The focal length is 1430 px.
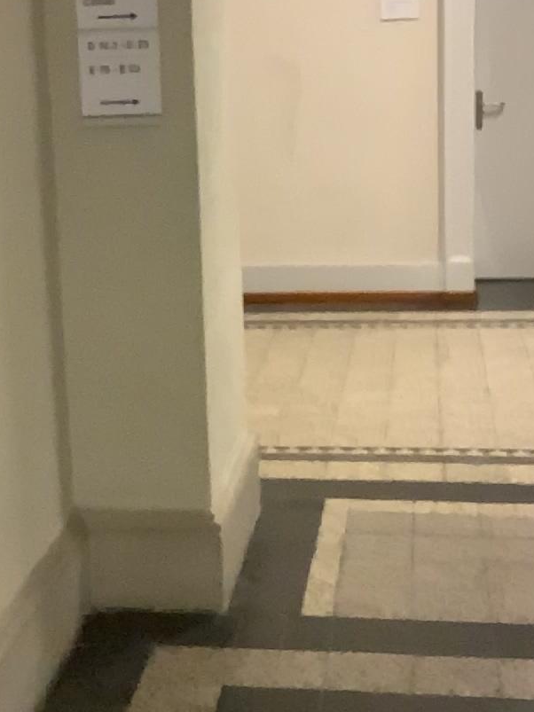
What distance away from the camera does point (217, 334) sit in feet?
12.5

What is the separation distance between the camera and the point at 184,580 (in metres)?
3.79

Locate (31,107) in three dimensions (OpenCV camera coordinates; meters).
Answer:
(-0.57, -0.60, 3.40)

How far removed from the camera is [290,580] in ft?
13.1

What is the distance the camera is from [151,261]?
12.1ft

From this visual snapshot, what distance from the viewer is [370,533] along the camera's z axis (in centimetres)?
432

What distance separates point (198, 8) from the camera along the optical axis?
3.72 metres

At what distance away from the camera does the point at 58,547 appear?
11.5 ft

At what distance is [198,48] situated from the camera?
3.73 meters

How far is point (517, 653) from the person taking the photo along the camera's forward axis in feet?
11.6
